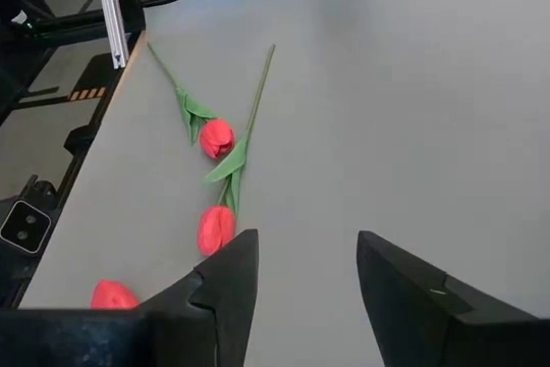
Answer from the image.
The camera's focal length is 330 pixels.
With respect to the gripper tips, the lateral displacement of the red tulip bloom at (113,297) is 14 centimetres to the left.
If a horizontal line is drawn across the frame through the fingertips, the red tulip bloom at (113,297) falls below it.
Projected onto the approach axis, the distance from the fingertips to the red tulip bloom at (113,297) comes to 12 centimetres.
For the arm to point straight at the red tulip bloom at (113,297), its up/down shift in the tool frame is 12 centimetres down.
